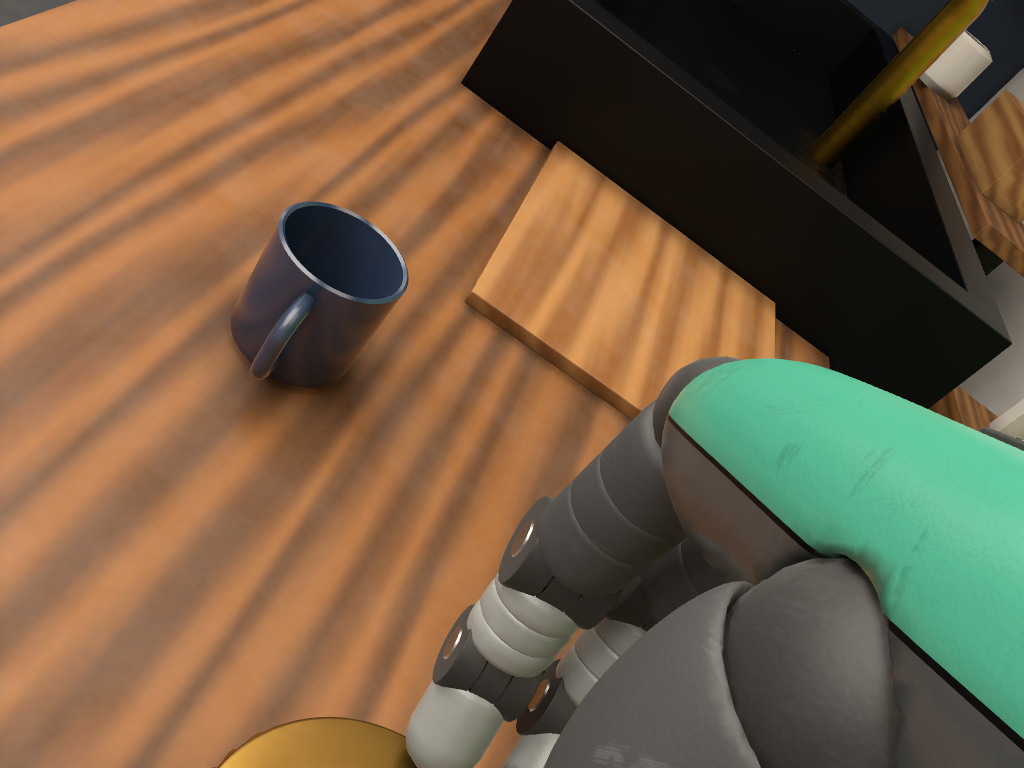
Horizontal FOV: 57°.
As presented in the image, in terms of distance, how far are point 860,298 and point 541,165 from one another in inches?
16.19

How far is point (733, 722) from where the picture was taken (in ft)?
0.30

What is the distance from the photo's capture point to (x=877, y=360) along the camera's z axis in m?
1.16

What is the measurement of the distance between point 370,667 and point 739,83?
61.80 inches

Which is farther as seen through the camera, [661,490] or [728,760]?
[661,490]

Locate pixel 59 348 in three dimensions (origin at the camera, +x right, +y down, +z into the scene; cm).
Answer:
(-26.0, -2.0, 54.0)

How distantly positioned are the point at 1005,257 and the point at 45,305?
1.65 m

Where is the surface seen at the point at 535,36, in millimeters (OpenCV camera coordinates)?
(26, -384, 1039)

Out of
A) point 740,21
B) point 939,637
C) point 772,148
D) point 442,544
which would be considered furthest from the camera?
point 740,21

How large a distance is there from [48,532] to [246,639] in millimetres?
111

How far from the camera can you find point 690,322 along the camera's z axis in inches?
38.63

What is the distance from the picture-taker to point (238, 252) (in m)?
0.68

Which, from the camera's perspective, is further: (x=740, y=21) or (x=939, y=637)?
(x=740, y=21)

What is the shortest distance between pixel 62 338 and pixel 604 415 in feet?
1.42

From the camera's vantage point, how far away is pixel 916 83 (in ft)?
8.04

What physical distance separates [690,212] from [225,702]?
0.82 meters

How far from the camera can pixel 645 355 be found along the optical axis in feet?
2.90

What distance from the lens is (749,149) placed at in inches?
41.40

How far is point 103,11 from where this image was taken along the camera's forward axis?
78.1 cm

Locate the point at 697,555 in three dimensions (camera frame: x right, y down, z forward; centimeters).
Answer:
(3.8, 3.5, 19.1)

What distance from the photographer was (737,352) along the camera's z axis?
99.7cm

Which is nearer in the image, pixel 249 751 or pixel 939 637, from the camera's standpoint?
pixel 939 637

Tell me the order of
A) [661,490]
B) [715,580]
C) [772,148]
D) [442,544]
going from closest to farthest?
1. [661,490]
2. [715,580]
3. [442,544]
4. [772,148]
